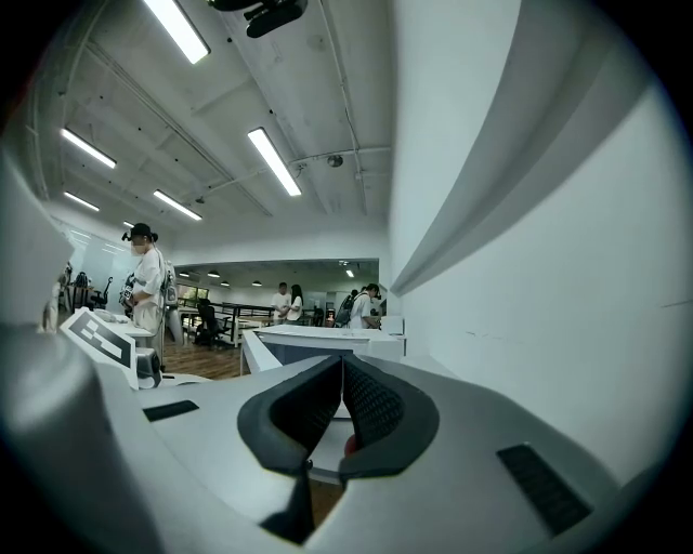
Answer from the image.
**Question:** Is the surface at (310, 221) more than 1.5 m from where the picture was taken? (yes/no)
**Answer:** yes

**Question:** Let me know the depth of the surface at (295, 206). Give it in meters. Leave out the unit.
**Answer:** 3.49

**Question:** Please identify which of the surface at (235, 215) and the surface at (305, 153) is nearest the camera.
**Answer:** surface at (305, 153)

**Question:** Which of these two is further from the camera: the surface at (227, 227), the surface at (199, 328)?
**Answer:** surface at (227, 227)

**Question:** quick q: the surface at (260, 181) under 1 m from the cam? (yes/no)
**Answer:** no

